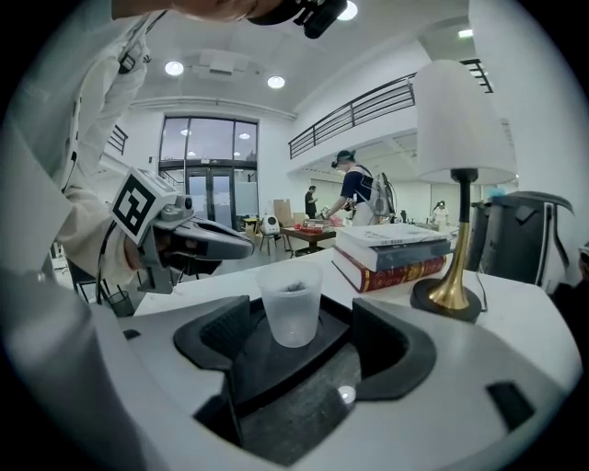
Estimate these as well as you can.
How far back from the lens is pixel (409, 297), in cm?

20.3 centimetres

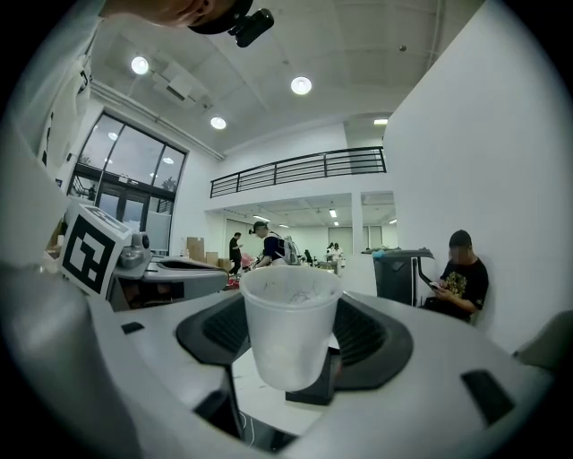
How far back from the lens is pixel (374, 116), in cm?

333.9 centimetres

